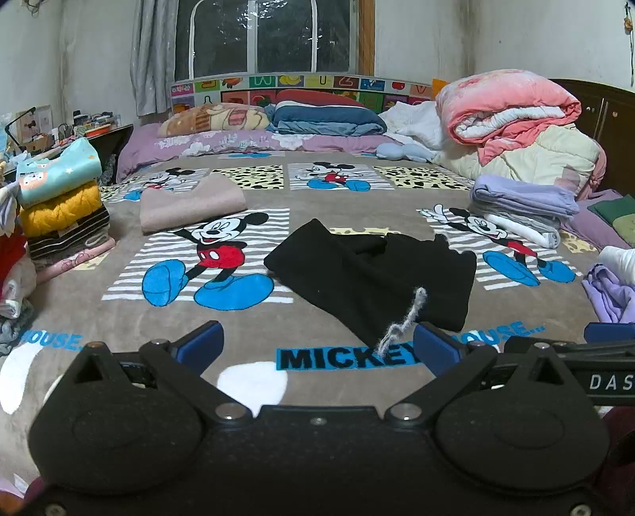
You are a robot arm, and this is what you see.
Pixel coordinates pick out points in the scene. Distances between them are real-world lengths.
distance between point (154, 210) and point (283, 177)	0.452 m
the Mickey Mouse bedspread near (119, 326) depth value	0.314 m
